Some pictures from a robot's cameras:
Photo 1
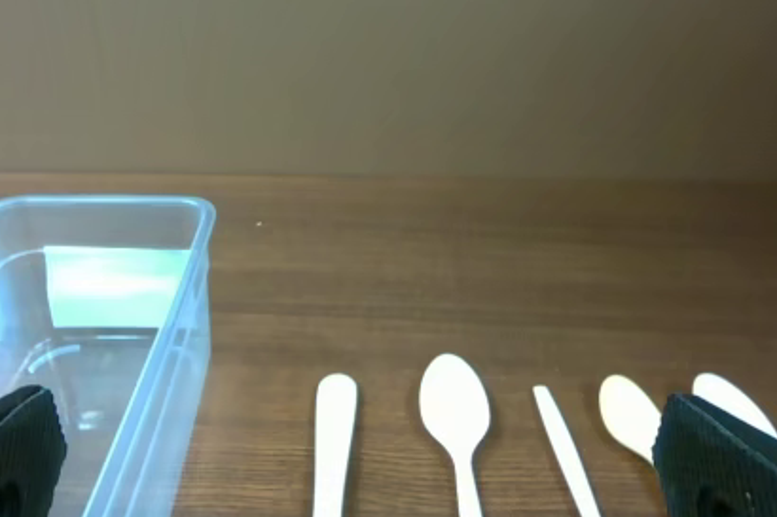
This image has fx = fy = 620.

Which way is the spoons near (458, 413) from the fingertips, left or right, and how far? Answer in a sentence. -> The off-center distance of the spoons near (458, 413) from the gripper centerline is 0.053 metres to the right.
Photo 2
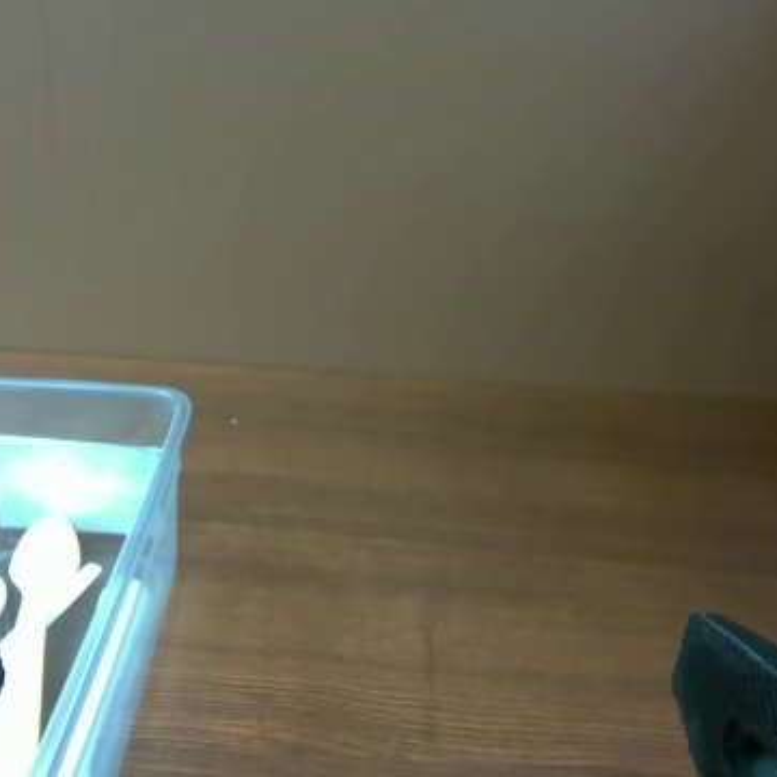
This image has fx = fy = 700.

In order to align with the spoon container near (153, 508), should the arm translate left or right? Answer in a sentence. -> The spoon container near (153, 508) is positioned to the gripper's left.
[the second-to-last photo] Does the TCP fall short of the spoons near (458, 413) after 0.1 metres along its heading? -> Yes.
